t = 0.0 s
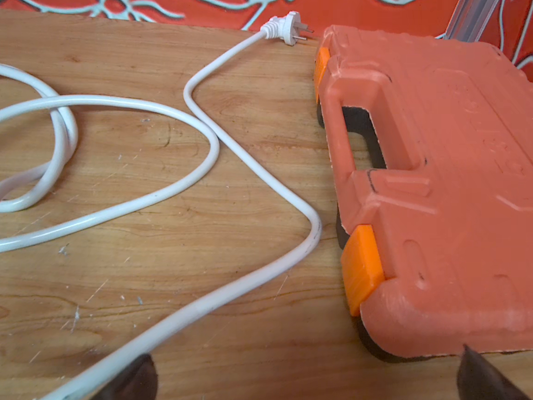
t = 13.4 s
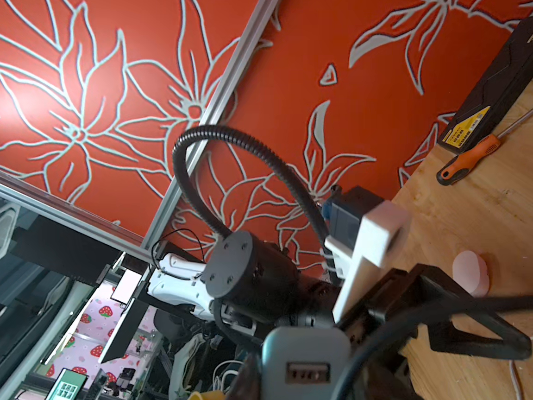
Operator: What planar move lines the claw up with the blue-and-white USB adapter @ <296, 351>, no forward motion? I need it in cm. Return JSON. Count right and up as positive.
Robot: {"right_cm": -0.4, "up_cm": 1.0}
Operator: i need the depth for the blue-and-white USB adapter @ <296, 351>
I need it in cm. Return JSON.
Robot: {"answer_cm": 9.0}
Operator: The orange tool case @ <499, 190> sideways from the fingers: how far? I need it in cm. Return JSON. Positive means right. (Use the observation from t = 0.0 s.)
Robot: {"right_cm": 11.2}
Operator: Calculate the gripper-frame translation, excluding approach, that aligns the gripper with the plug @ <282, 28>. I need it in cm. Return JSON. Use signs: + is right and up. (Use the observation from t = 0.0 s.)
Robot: {"right_cm": -3.5, "up_cm": 8.5}
